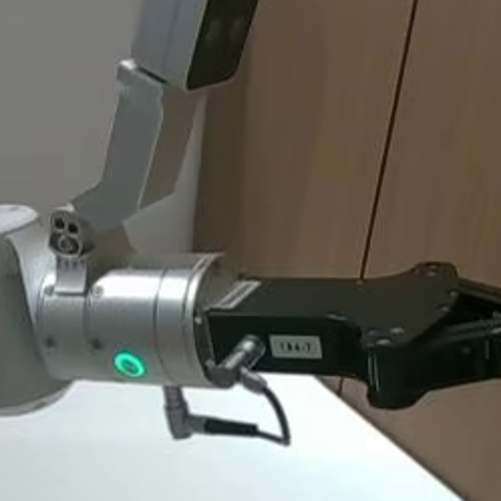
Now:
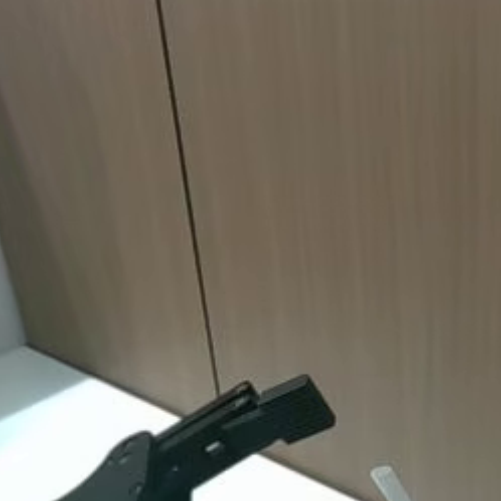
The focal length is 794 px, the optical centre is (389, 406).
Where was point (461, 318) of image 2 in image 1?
out of view
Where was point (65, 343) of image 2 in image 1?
hidden
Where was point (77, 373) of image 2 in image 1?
hidden
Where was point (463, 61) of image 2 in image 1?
out of view
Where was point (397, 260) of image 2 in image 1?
out of view
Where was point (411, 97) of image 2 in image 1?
out of view
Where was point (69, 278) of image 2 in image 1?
[248, 216]
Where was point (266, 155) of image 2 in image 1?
[470, 134]
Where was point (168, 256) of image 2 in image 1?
[346, 212]
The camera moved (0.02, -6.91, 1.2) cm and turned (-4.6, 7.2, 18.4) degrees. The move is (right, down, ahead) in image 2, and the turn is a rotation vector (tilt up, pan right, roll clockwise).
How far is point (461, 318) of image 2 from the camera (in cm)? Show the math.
In image 1: out of view, so can't triangulate
Estimated depth ≈ 50.3 cm
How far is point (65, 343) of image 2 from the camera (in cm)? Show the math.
In image 1: hidden, so can't triangulate
Estimated depth ≈ 90.4 cm
